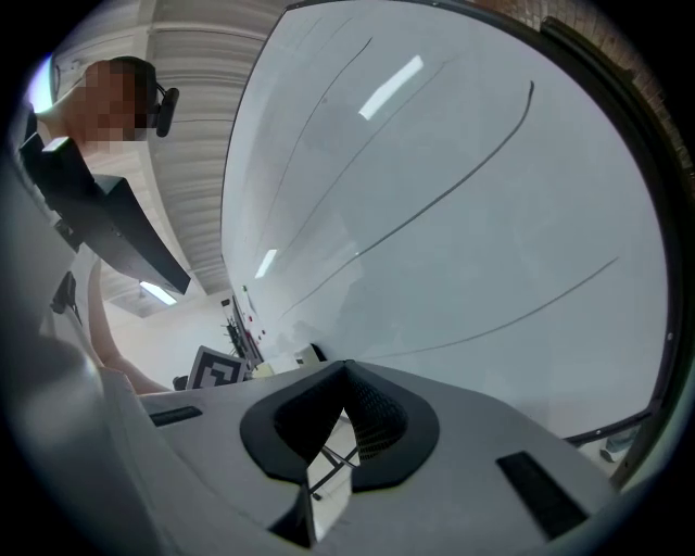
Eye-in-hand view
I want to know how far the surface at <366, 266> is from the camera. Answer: 17.5 centimeters.
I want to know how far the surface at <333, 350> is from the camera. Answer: 26.5 centimeters.
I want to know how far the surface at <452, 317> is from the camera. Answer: 12.3 centimeters.
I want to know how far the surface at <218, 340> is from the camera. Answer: 327.8 centimeters.
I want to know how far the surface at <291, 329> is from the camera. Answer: 37.4 centimeters.
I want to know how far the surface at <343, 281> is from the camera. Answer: 20.5 centimeters.
